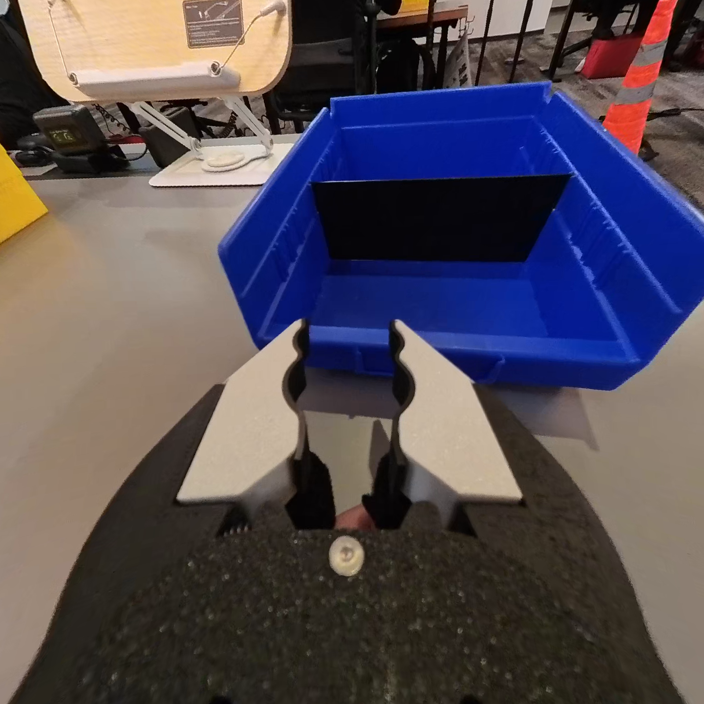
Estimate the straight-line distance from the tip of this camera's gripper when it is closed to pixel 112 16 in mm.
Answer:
498

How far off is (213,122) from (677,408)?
11.385 ft

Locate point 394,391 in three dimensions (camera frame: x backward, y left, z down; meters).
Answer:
(-0.114, -0.016, 0.015)

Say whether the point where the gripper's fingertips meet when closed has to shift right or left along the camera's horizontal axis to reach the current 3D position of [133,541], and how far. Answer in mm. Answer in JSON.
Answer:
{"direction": "left", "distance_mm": 40}

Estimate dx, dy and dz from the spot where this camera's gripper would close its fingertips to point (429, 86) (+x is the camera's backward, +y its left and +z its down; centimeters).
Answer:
(-180.4, -51.2, -174.4)

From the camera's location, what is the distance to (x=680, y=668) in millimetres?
114

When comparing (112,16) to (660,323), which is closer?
(660,323)

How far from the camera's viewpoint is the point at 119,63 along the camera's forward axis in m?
0.356

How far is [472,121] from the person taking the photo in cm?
30.0

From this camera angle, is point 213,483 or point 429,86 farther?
point 429,86

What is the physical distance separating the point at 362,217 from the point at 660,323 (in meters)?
0.208

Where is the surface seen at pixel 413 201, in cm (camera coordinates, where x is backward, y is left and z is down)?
(-23.9, -5.0, -12.2)

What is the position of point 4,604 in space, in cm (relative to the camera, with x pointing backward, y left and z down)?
(-14.7, 17.3, 12.5)

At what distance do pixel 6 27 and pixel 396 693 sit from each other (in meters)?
1.744

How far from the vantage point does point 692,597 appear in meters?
0.126

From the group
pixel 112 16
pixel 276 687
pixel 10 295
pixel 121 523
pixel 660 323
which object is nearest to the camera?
pixel 276 687

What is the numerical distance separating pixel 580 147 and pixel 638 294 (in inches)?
5.32

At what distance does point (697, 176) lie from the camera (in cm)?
160.2

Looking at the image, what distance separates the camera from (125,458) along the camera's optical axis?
0.190 metres

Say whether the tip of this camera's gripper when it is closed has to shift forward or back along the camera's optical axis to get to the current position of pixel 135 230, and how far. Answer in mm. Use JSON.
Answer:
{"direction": "forward", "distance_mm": 235}

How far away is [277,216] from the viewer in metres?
0.196

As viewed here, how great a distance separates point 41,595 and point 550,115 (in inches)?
18.94

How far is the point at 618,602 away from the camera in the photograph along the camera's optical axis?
0.047 meters

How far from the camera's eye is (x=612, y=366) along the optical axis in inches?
5.67

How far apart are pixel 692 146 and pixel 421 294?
2.855 meters

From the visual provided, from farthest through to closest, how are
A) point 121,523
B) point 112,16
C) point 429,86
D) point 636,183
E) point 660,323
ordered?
point 429,86, point 112,16, point 636,183, point 660,323, point 121,523
